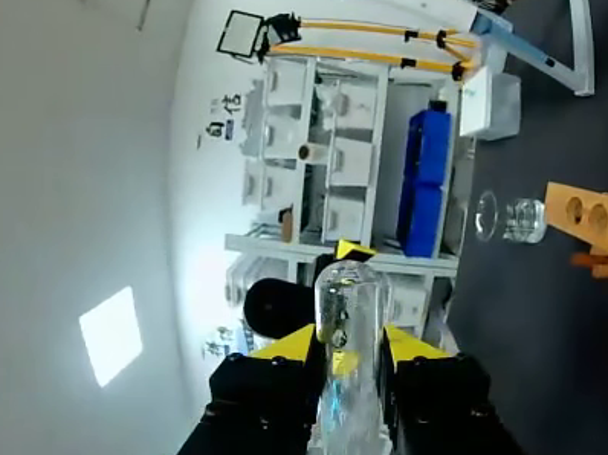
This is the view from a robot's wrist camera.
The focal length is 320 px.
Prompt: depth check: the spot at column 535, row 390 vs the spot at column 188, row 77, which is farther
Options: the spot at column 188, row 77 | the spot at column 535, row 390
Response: the spot at column 188, row 77

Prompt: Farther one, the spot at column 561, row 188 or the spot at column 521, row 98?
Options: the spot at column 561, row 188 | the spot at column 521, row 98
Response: the spot at column 521, row 98

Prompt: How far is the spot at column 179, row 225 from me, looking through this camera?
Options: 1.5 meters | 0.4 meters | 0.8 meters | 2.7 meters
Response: 2.7 meters

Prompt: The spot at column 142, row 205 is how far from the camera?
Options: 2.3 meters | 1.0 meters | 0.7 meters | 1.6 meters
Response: 2.3 meters

